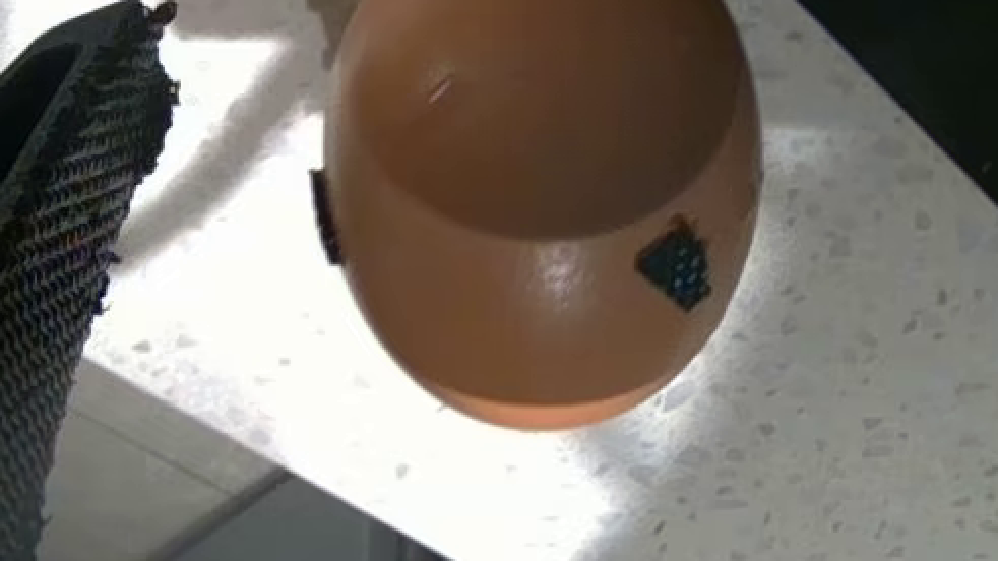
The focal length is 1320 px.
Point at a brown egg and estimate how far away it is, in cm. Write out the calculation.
Pixel: (541, 185)
Opposite edges: (326, 156), (759, 156)
Apparent size = 759 − 326 = 433 px
Actual size ≈ 4.0 cm
Depth = focal length × actual size ÷ apparent size = 1320 × 4.0 ÷ 433 = 12.2 cm
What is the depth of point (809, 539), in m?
0.214
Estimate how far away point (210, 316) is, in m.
0.171
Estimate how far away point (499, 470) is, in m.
0.196
